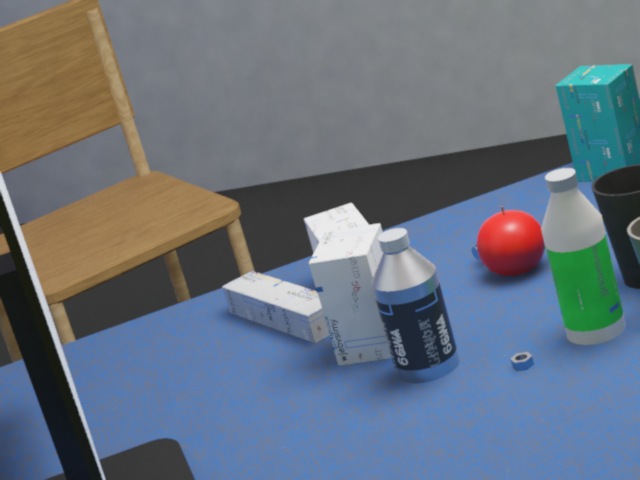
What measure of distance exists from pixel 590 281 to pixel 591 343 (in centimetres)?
6.8

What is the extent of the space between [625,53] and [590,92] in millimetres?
2421

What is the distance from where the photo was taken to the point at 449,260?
210.9cm

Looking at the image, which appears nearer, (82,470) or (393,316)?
(82,470)

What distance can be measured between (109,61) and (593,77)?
1.652 m

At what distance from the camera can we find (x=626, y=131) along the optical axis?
217.3cm

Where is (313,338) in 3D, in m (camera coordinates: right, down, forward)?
(-0.007, 0.109, 1.992)

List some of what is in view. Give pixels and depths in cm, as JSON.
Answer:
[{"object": "nut", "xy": [522, 361], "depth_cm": 179.9}]

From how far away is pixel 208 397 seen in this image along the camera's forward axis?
6.363 ft

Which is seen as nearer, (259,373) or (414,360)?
(414,360)

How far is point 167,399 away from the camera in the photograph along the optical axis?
6.438 feet

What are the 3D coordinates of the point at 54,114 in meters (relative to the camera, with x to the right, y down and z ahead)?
(-0.531, -0.251, 3.609)

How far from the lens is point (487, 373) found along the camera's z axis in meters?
1.818

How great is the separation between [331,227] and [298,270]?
0.495 feet

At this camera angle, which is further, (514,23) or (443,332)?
(514,23)

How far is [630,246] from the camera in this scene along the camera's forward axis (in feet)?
6.167

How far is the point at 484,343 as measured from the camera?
188.3 centimetres

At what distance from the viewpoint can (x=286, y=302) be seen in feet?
6.657
